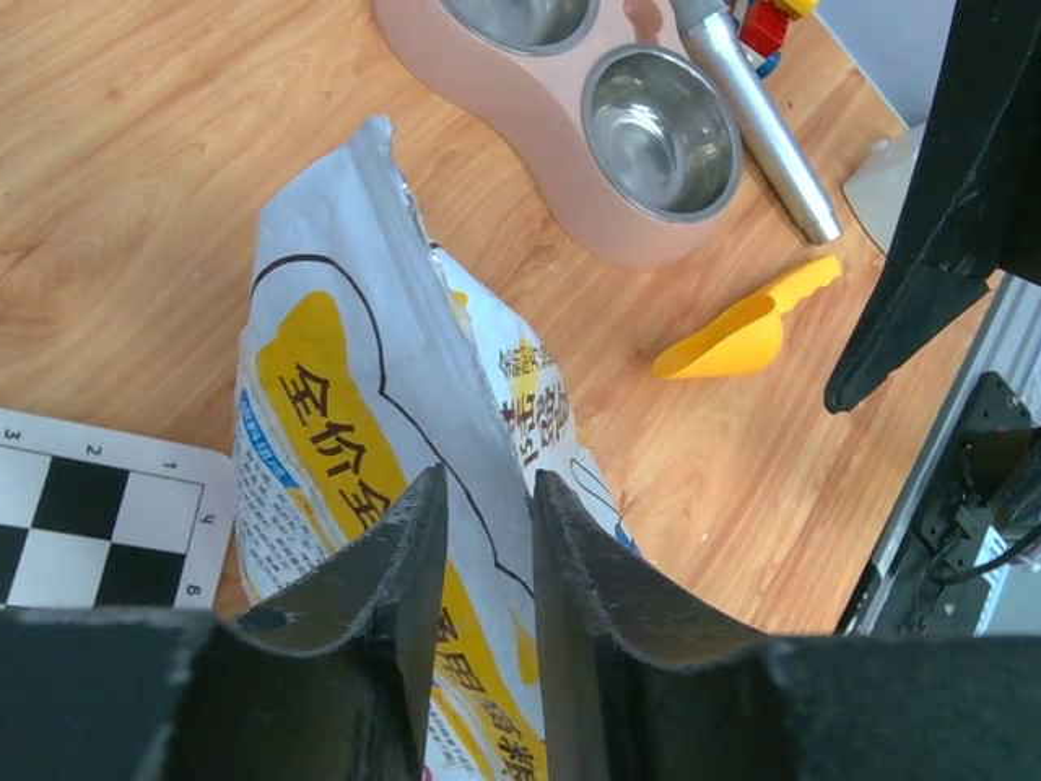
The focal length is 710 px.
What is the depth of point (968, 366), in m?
0.66
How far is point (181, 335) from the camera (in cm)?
39.0
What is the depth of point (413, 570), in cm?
9.7
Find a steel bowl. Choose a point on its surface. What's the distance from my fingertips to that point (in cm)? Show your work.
Where the fingertips would meet: pixel (487, 479), depth ≈ 14.9 cm
Steel bowl: pixel (656, 114), depth ≈ 53.3 cm
Forward = object depth - fingertip depth = 53.3 - 14.9 = 38.4 cm
Right of the fingertips ≈ 12.5 cm
Down from the fingertips ≈ -23.2 cm
Total distance = √(forward² + right² + down²) = √(38.4² + 12.5² + (-23.2)²) = 46.6 cm
